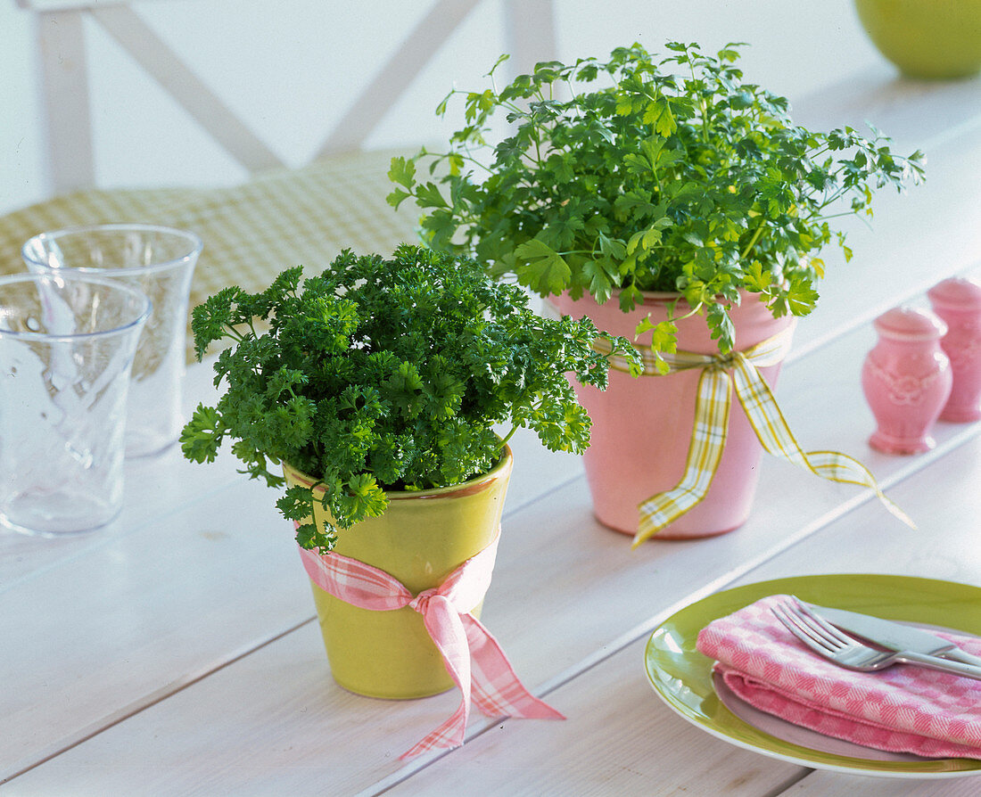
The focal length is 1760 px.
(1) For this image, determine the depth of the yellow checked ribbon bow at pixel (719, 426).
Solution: 1.031 metres
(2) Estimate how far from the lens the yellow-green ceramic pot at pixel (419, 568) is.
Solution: 0.894 metres
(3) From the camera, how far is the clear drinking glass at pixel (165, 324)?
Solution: 1.152 metres
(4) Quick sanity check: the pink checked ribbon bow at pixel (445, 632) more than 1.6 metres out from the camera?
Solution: No
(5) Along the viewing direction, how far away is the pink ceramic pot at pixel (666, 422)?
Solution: 1.044 metres
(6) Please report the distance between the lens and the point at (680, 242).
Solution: 0.986 metres
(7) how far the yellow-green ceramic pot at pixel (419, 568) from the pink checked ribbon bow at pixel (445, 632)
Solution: 0.036 metres
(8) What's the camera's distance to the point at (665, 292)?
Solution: 1.008 metres
